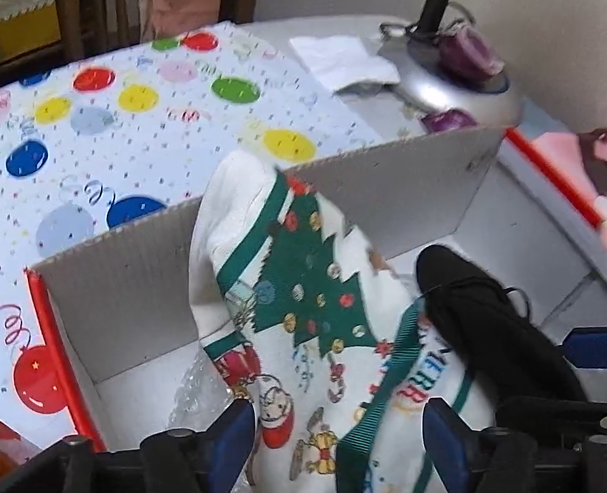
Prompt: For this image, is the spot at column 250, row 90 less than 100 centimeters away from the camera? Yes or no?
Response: yes

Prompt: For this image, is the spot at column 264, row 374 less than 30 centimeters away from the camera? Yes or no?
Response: yes

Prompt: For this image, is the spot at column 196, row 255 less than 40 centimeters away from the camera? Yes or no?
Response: yes

